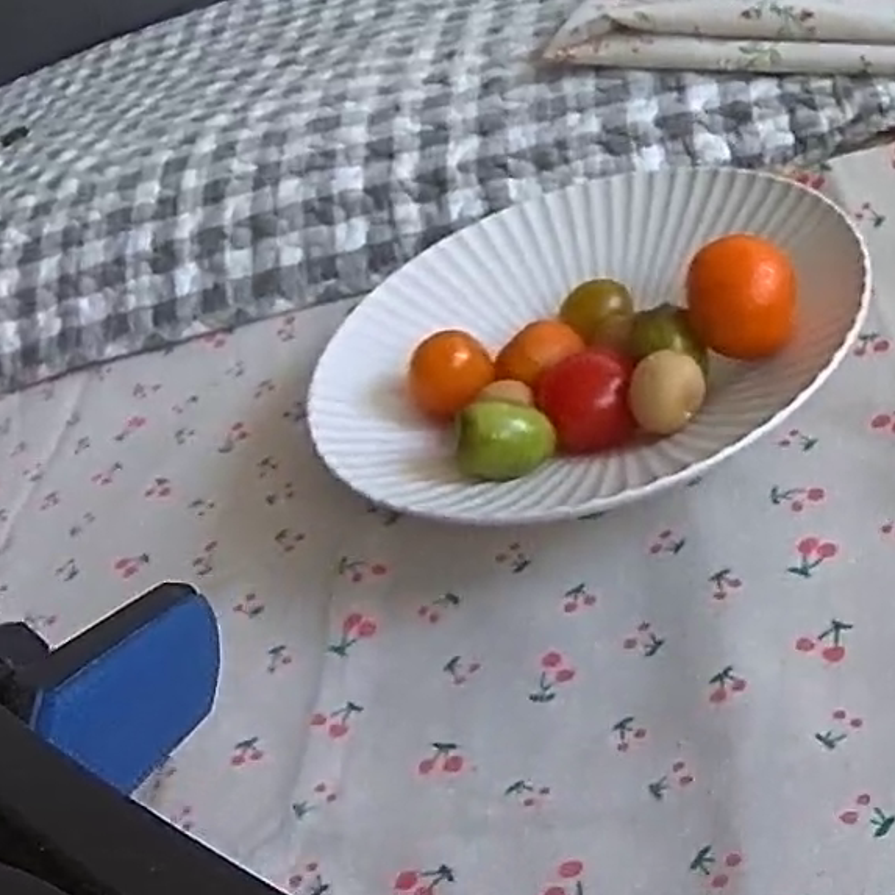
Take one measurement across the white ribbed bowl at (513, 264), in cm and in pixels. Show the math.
True size: about 21.1 cm
Edges: (316, 446), (862, 247)
Apparent size = sqrt((862 - 316)^2 + (446 - 247)^2) = 581 px
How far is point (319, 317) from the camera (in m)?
0.569
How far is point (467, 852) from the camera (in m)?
0.293
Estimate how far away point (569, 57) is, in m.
0.598
